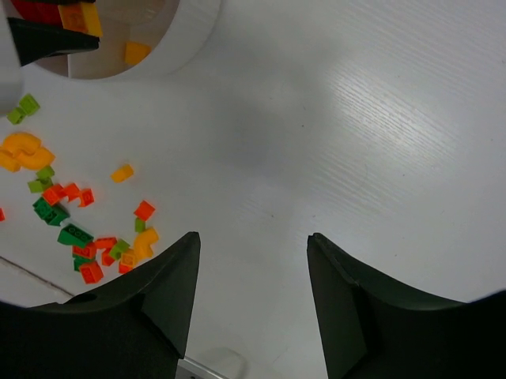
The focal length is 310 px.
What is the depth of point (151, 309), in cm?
8.2
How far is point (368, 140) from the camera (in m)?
0.28
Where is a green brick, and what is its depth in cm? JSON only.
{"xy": [28, 103], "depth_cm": 31.0}
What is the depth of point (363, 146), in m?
0.28
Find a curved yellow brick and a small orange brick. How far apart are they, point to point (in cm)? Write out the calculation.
Curved yellow brick: pixel (43, 158), depth ≈ 32.6 cm
Small orange brick: pixel (92, 272), depth ≈ 36.2 cm
Gap across the image ≈ 13.5 cm
Depth gap = 36.2 - 32.6 = 3.6 cm
Straight-line distance = √(gap across the image² + depth gap²) = √(13.5² + 3.6²) = 14.0 cm
